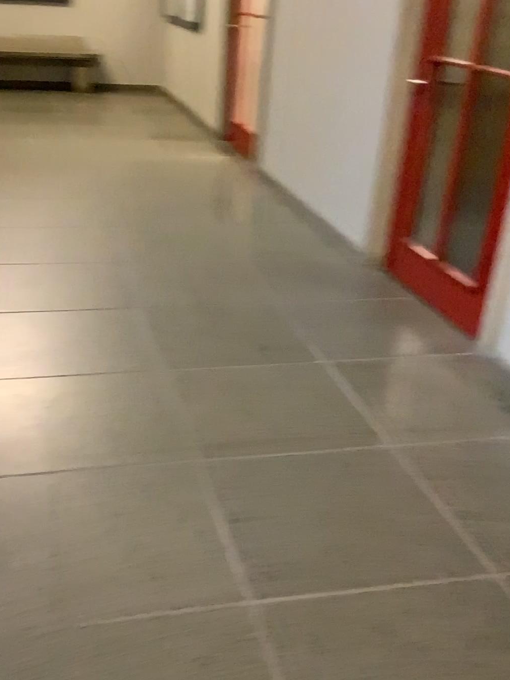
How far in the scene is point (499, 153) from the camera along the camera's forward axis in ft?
11.4

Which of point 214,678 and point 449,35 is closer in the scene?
point 214,678

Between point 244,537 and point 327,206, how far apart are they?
3.13 m

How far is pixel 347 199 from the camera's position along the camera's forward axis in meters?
4.76

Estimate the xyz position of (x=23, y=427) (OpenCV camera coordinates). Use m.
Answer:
(-0.79, 0.30, 2.70)

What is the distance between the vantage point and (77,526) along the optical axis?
2.24 metres

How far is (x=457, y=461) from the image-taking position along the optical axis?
2721 mm

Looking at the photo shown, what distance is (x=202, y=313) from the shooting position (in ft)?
12.4

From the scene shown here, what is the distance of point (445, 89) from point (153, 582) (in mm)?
2981

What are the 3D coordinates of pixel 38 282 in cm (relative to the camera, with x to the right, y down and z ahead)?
(-107, -28, 398)

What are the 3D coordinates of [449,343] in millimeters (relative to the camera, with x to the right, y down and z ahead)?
(877, 19, 3669)

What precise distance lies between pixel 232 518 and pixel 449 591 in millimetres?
635

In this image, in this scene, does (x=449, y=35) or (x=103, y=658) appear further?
(x=449, y=35)

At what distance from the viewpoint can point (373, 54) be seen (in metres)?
4.40

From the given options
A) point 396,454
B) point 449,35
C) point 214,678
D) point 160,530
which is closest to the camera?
point 214,678

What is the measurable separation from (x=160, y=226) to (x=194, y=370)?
1996mm

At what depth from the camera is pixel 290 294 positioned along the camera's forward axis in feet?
13.4

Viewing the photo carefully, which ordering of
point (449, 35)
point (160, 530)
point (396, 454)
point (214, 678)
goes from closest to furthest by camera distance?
point (214, 678)
point (160, 530)
point (396, 454)
point (449, 35)

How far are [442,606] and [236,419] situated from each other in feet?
3.49

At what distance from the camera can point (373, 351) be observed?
3508 millimetres

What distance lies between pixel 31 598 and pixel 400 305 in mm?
2592

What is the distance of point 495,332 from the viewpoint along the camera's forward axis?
3.37 m
